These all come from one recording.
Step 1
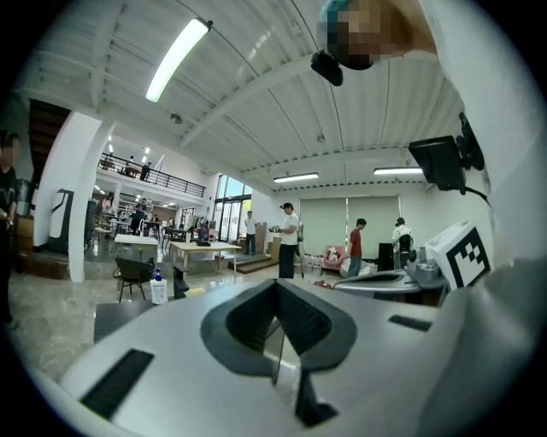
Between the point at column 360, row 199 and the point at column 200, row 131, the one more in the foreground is the point at column 200, row 131.
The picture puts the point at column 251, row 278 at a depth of 2.8 m.
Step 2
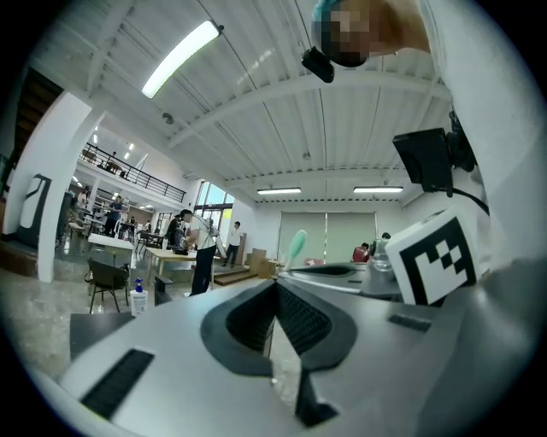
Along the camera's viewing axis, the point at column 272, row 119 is 1.5 m out.
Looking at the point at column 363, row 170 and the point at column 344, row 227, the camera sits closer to the point at column 363, row 170.
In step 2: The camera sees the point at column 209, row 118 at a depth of 1.4 m.
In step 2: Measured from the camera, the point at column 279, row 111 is 1.4 m away.
